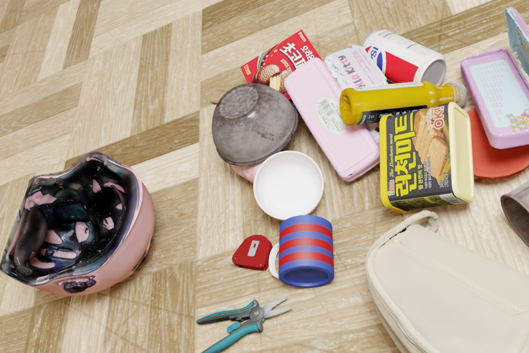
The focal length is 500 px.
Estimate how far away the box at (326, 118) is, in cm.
76.6
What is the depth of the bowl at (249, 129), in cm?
78.4
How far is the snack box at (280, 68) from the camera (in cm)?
88.6
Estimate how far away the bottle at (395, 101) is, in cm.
72.8
